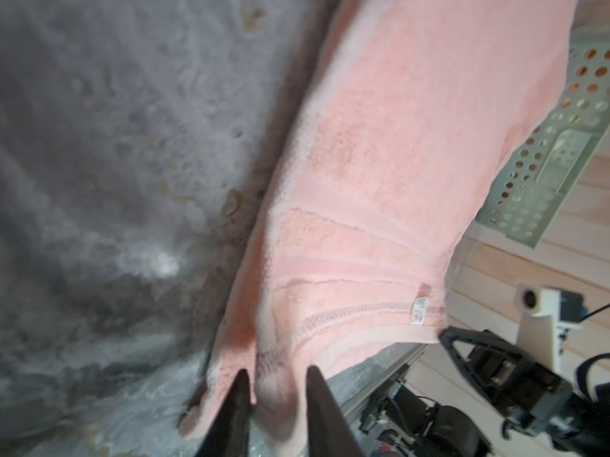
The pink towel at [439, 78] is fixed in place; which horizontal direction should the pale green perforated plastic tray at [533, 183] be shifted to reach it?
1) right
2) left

2)

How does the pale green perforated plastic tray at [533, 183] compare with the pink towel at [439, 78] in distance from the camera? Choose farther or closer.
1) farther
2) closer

1)

